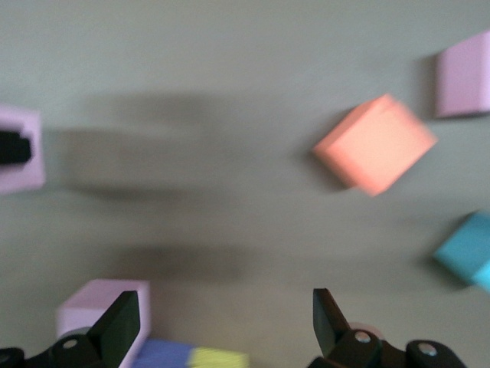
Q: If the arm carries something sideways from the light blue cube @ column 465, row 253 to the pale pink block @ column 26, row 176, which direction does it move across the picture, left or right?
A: left
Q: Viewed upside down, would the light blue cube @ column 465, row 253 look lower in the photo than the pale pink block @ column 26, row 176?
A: no
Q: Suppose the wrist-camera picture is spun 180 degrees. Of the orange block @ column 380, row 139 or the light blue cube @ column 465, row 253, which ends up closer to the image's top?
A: the light blue cube
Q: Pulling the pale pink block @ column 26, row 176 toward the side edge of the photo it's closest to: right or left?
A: left
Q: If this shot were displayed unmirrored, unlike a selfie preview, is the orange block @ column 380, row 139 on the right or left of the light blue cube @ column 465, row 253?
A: left
